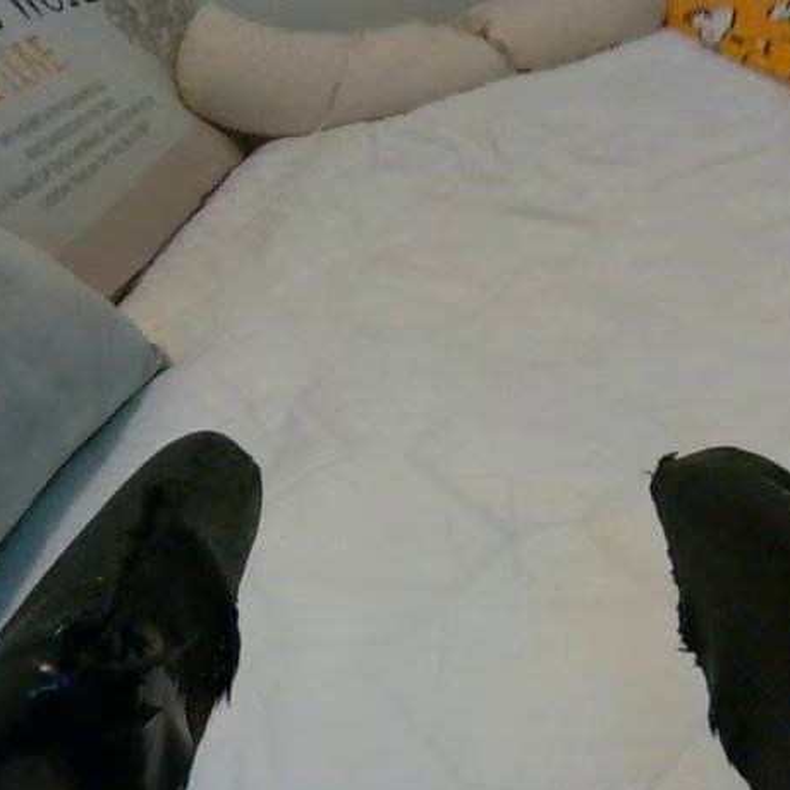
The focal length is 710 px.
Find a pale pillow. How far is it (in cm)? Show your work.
Location: (366, 76)
Endpoints: (177, 65), (463, 90)
Size in the image = √((463 − 177)² + (90 − 65)²) = 287 px
Real size ≈ 42.0 cm
Depth = focal length × real size / size in the image = 710 × 42.0 / 287 = 103.9 cm
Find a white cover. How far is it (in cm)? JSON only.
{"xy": [462, 309], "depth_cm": 51.8}
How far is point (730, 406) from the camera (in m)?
0.362
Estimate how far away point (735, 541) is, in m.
0.081
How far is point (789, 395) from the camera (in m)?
0.355
